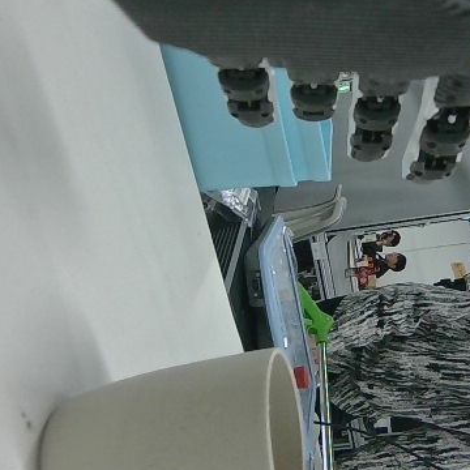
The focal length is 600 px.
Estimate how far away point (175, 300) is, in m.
0.45
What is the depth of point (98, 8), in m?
0.39
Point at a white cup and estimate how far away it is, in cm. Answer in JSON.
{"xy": [191, 447], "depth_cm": 23.9}
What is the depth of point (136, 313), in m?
0.38
